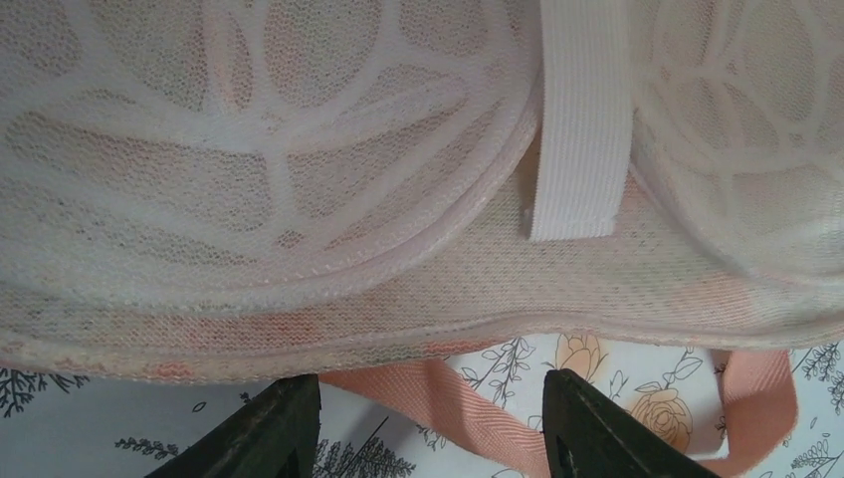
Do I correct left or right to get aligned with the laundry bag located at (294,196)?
Going by the photo, left.
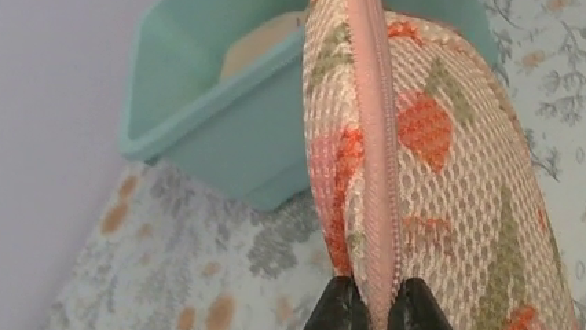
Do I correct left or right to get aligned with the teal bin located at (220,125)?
Going by the photo, left.
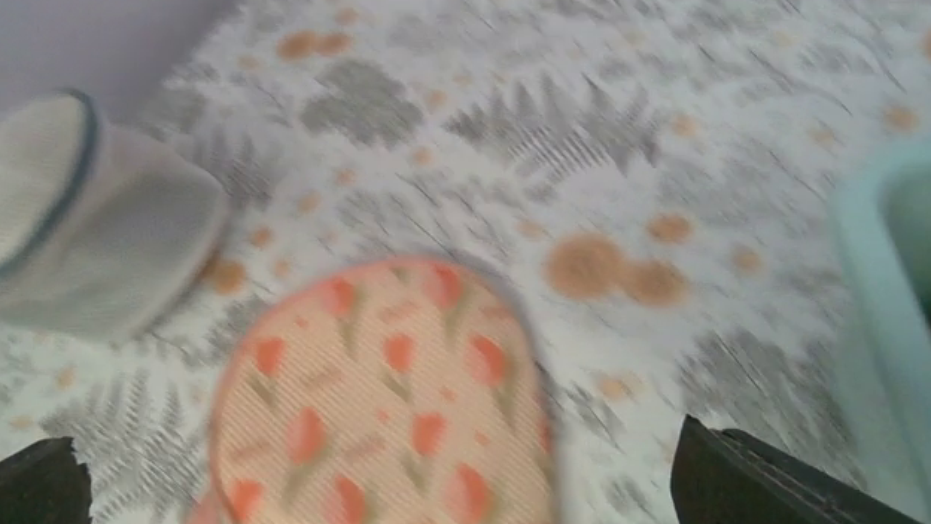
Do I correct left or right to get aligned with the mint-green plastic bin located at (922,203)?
Going by the photo, right.
